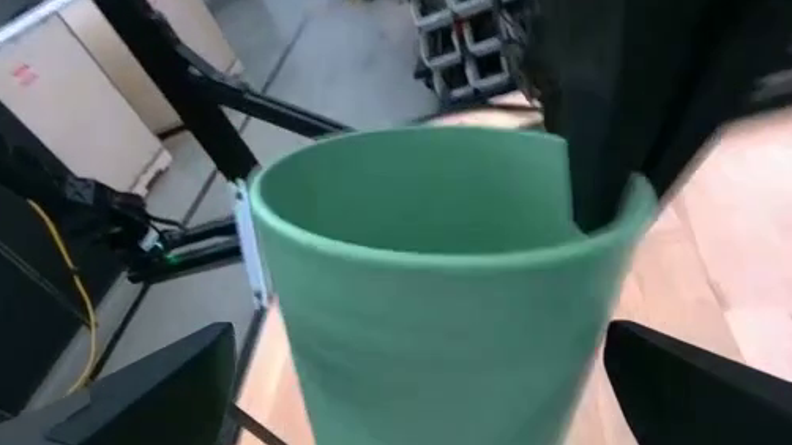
Operator: To get the green cup near (447, 284) straight ahead of the gripper, up or down in its camera view?
Robot: up
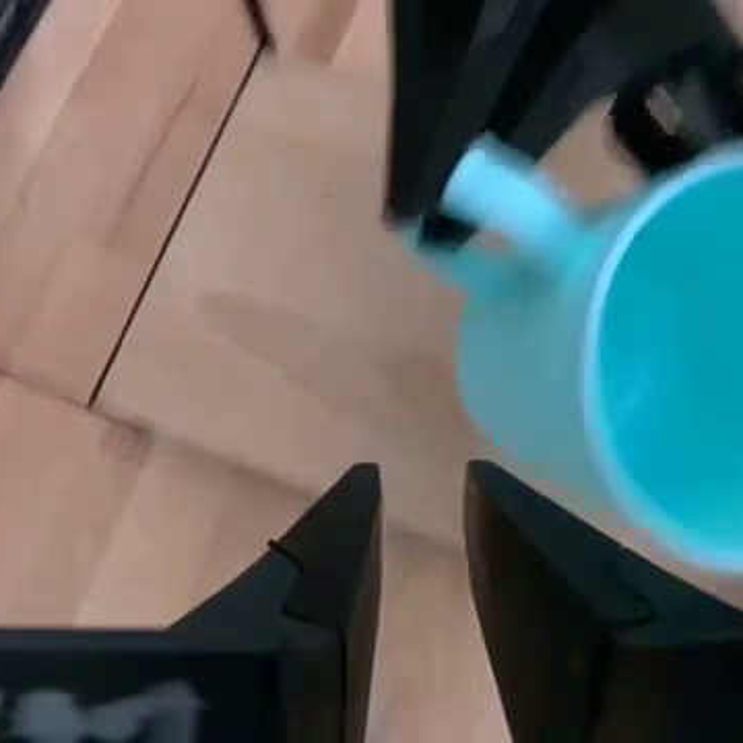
Operator: To get the handle near (502, 195) straight ahead of the gripper, up or down in its camera view?
Robot: up
